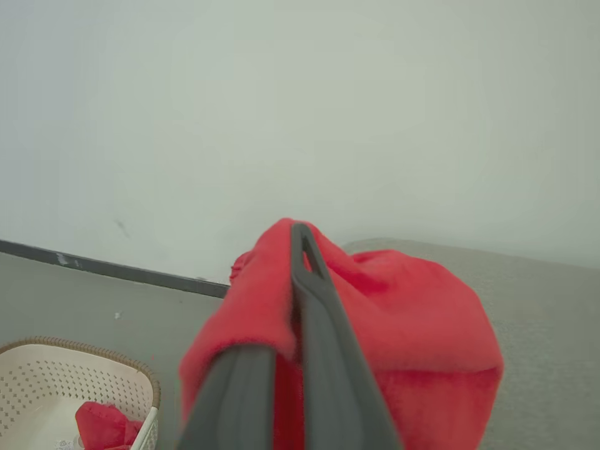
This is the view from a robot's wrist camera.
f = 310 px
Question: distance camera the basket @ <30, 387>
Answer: About 464 mm.

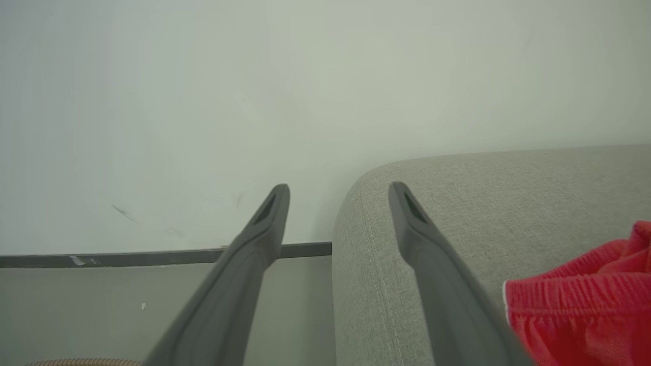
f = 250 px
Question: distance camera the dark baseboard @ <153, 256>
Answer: About 611 mm.

